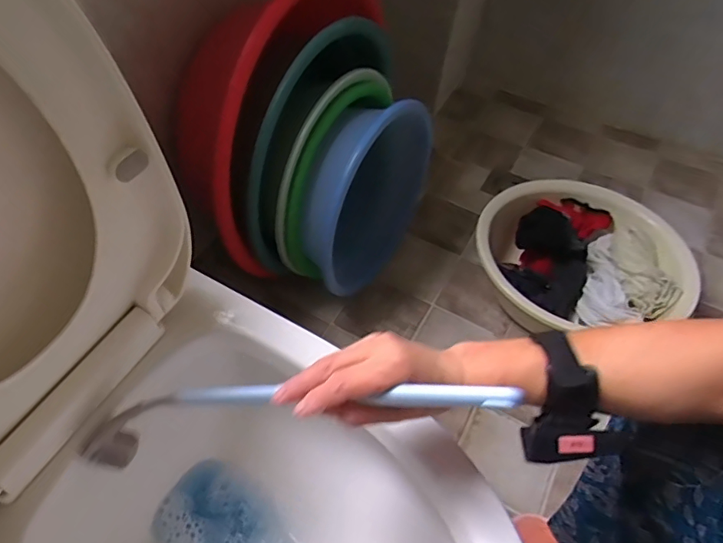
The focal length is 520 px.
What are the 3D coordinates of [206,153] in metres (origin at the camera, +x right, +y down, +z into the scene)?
(-0.268, -0.202, 0.871)

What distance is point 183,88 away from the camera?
2.634ft

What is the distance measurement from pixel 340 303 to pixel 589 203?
0.550m

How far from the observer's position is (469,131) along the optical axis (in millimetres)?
1481

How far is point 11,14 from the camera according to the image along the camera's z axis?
0.321 metres

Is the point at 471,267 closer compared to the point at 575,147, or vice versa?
the point at 471,267

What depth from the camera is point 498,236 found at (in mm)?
1162

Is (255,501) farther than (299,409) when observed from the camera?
Yes

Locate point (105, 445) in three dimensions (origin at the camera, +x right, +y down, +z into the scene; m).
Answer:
(-0.242, 0.164, 0.463)

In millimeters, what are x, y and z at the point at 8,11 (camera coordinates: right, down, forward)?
(-230, -169, 318)

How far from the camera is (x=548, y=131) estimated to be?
1.429 metres

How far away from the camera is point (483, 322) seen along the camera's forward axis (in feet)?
3.540

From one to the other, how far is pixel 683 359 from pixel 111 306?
17.97 inches

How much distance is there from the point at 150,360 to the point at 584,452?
40.2 centimetres

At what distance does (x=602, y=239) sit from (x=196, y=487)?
0.926m

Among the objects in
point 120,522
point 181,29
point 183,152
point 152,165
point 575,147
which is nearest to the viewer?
point 152,165

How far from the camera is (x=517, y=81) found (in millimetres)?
1519

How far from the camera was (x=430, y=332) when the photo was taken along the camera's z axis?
103.9 cm

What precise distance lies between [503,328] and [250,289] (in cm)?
51.3

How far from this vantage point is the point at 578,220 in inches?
44.64

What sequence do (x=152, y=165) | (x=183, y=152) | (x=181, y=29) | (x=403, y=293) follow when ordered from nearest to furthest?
1. (x=152, y=165)
2. (x=181, y=29)
3. (x=183, y=152)
4. (x=403, y=293)

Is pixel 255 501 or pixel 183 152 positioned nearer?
pixel 255 501

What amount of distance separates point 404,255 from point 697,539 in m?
0.769
